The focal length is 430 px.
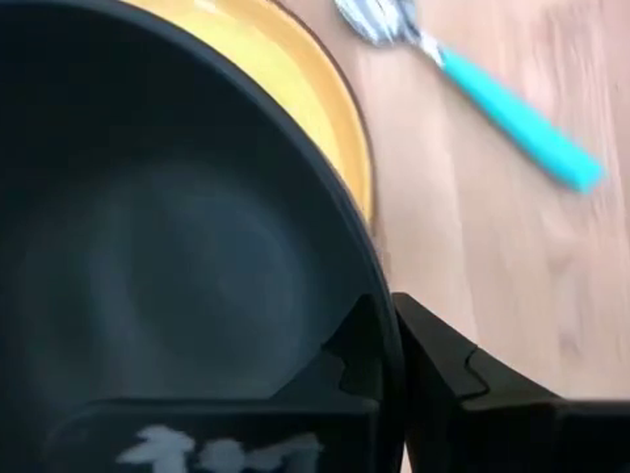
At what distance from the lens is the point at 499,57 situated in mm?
243

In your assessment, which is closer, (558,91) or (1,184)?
(1,184)

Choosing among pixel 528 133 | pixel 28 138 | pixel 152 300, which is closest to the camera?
pixel 28 138

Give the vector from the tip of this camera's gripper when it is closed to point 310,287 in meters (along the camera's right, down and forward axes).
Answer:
(-0.019, -0.003, 0.025)

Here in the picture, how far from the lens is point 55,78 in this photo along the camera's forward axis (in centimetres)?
10.9

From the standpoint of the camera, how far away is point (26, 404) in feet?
0.458

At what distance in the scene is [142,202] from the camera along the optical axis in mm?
141

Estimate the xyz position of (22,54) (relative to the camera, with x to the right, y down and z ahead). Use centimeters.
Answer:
(-6.7, -4.2, 10.2)

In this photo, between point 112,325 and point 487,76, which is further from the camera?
point 487,76

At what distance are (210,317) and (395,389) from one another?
84mm

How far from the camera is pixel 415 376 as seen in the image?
0.250 ft

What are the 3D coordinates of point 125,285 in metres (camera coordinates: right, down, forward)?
(-0.064, 0.017, 0.147)

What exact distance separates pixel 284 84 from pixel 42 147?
159 millimetres

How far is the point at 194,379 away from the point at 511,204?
199mm

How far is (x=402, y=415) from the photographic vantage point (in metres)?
0.076

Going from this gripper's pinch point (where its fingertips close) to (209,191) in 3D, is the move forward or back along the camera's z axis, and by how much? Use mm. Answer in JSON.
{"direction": "forward", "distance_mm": 29}

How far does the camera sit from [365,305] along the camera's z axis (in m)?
0.097

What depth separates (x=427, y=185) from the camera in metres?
0.254

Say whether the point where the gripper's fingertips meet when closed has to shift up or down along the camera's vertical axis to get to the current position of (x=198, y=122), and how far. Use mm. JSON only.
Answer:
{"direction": "up", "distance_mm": 51}

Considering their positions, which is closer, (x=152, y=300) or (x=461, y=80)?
(x=152, y=300)

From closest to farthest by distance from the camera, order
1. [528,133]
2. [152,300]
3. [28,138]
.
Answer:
[28,138] < [152,300] < [528,133]

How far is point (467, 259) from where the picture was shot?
252mm

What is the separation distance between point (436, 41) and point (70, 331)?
237mm

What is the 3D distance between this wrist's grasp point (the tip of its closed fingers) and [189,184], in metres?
0.073

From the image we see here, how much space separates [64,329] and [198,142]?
7.9 centimetres

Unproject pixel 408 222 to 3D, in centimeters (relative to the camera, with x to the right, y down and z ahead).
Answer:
(5.8, -0.8, 25.7)

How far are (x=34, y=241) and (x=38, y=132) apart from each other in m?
0.038
